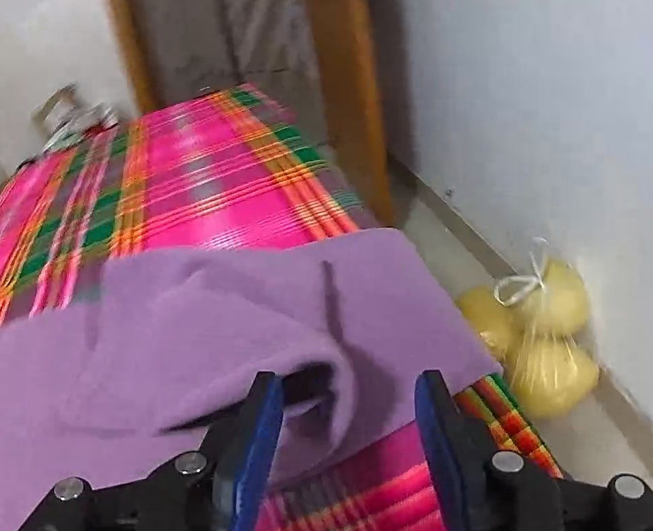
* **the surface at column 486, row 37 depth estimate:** 84.1 centimeters.
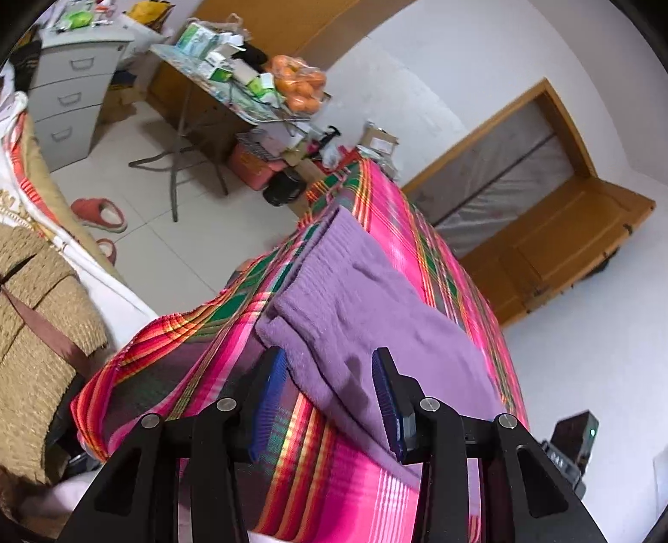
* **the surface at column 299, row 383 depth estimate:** 12.3 centimeters.
